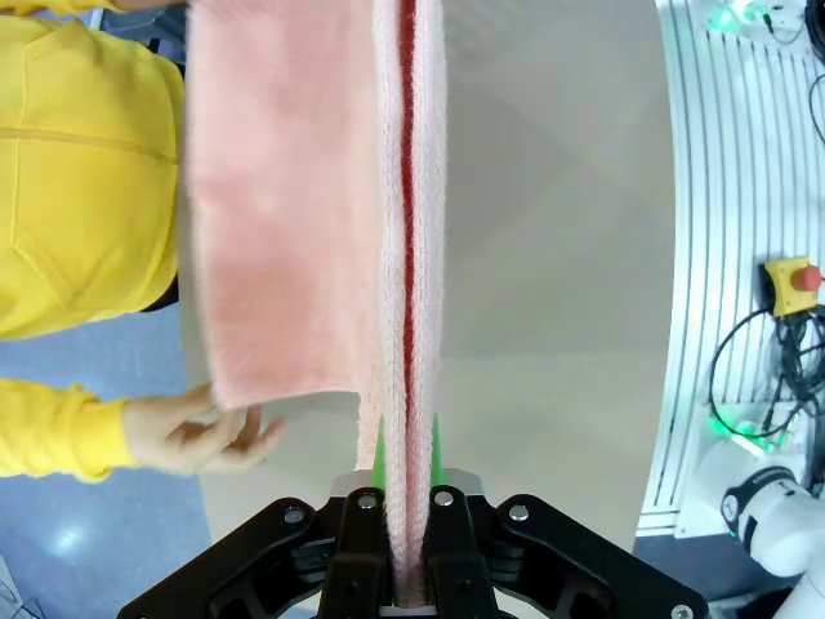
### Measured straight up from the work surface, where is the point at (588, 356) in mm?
Its height is 0 millimeters.

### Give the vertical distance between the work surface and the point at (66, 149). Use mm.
It's 189 millimeters up.

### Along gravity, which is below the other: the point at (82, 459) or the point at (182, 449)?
The point at (182, 449) is lower.

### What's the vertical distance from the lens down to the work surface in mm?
It's 506 millimeters up.

